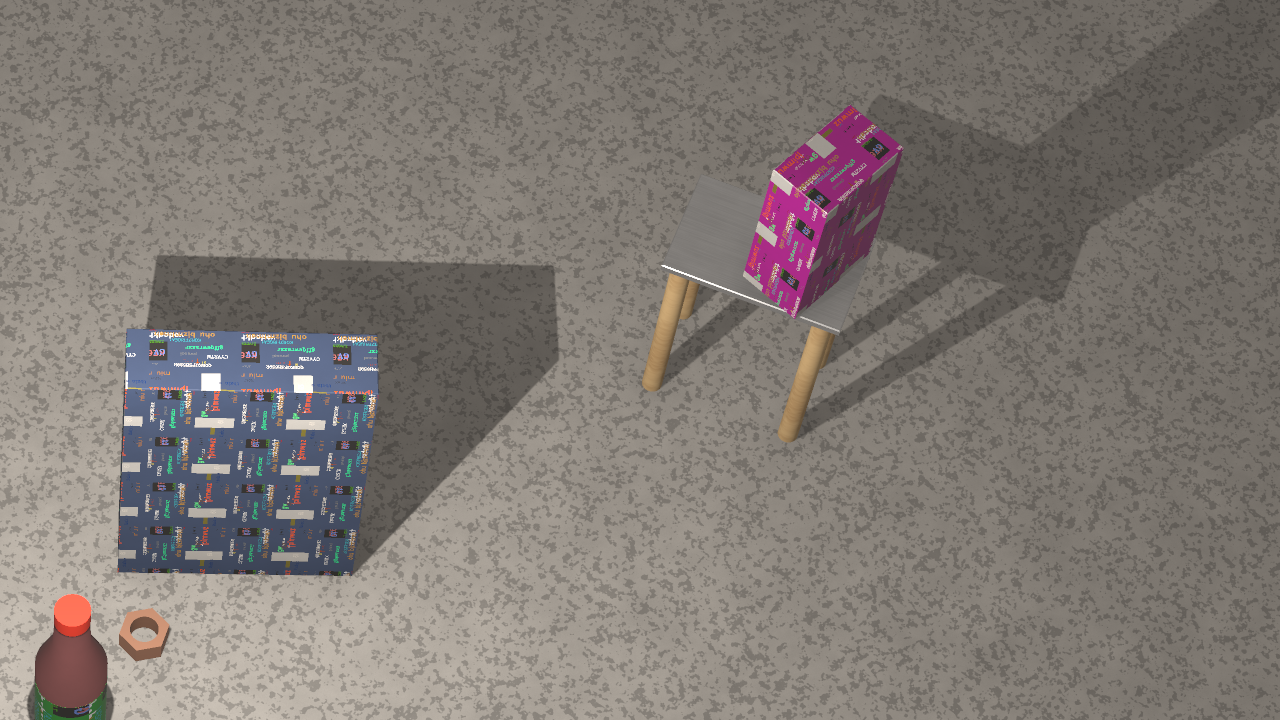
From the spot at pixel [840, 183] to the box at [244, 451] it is 2 ft.
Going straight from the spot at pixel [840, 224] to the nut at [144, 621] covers 2 ft.
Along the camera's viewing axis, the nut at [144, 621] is 11 ft out.
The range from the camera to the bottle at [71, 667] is 10 ft.
